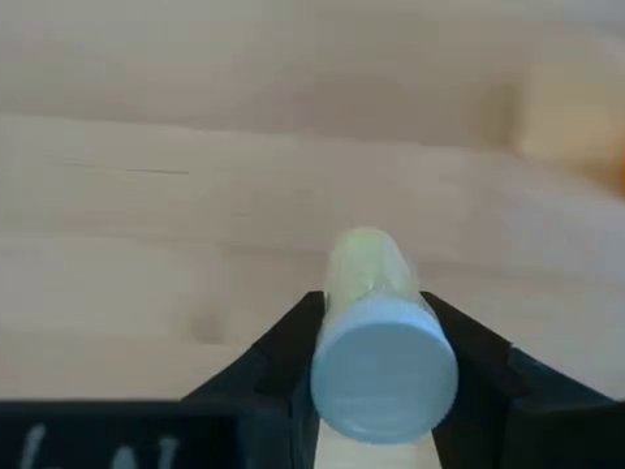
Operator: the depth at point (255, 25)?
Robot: In camera coordinates, point (255, 25) has a depth of 15.8 cm.
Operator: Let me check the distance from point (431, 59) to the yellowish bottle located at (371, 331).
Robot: distance from point (431, 59) to the yellowish bottle located at (371, 331) is roughly 12.3 cm
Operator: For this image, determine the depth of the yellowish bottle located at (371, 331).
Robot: The range from the camera to the yellowish bottle located at (371, 331) is 7.0 cm.
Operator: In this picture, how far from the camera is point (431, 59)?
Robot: Seen from the camera, point (431, 59) lies at a depth of 15.5 cm.
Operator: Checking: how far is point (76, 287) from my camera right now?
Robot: The distance between the camera and point (76, 287) comes out to 19.9 cm.
